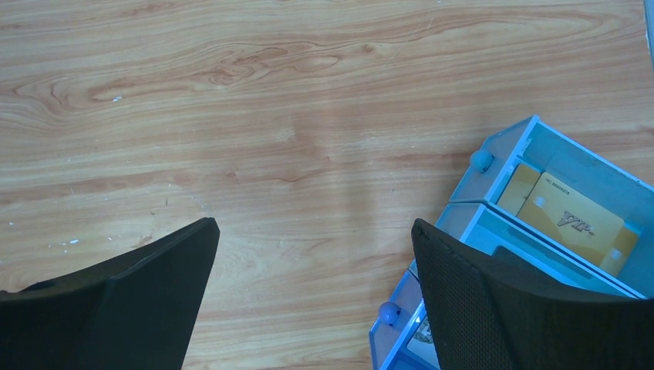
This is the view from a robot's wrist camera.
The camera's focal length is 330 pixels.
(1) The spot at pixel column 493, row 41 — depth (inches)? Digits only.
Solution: 12.6
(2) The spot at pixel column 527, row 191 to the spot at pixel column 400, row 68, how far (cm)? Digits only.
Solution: 16.6
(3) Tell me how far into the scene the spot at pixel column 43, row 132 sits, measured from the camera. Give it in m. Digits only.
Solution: 0.341
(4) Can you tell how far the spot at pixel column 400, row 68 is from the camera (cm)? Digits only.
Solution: 32.3
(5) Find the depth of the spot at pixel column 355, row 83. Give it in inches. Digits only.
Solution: 12.8
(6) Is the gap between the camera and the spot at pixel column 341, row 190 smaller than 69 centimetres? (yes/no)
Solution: yes
